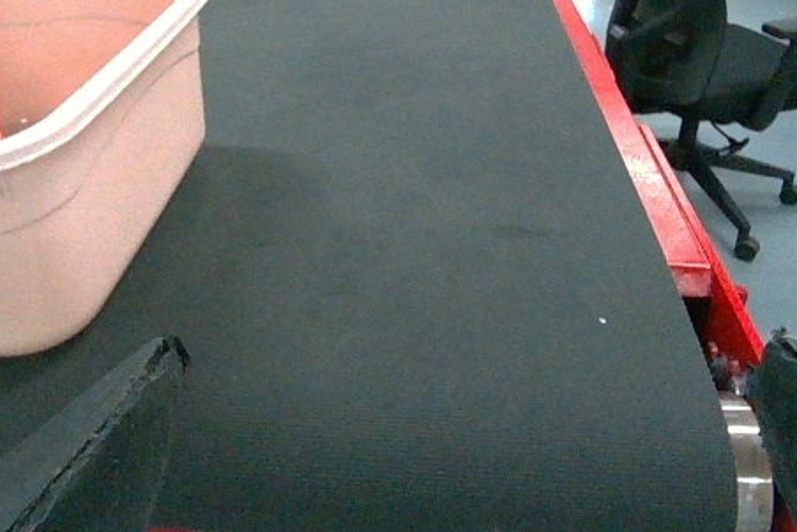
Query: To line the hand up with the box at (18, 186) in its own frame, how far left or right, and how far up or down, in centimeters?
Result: The in-plane displacement from the gripper axis to the box at (18, 186) amounts to 18.9 cm left and 8.8 cm down.
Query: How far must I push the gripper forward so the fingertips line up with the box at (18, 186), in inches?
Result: Roughly 8.2 in.
